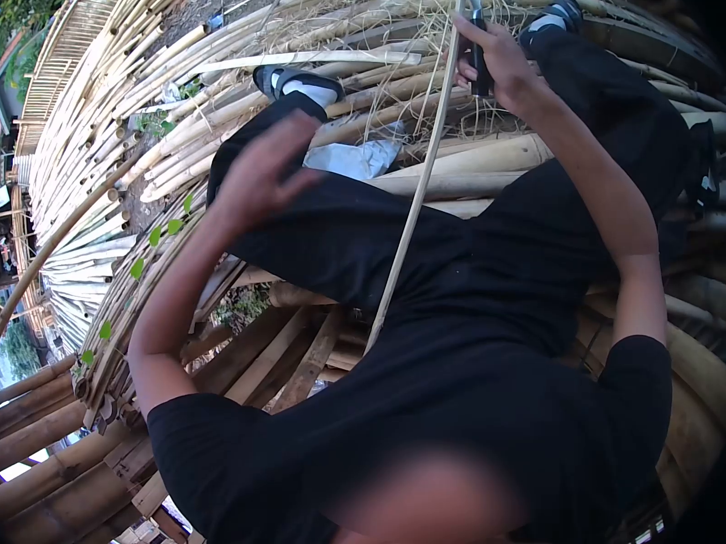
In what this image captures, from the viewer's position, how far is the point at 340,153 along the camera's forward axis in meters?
0.66

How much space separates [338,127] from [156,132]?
1.31m

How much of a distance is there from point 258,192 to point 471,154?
39.8 cm

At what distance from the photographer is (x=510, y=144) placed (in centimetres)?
44.5

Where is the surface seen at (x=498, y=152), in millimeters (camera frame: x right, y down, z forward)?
(261, -219, 451)

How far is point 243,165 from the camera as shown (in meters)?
0.31

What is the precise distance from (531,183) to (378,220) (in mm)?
245

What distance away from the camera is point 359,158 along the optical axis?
0.64 meters

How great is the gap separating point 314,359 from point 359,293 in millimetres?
221

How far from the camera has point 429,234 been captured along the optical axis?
0.39 metres

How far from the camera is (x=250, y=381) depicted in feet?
1.71

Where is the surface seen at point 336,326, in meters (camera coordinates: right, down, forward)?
(-0.065, 0.137, 0.691)

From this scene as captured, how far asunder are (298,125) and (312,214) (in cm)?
13.2

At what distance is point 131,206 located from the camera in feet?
4.60

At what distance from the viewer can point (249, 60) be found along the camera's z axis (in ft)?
2.31

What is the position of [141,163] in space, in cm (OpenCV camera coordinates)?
(-117.1, -57.9, 106.7)

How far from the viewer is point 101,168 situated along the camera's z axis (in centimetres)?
130.2

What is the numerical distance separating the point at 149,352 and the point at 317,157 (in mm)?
571
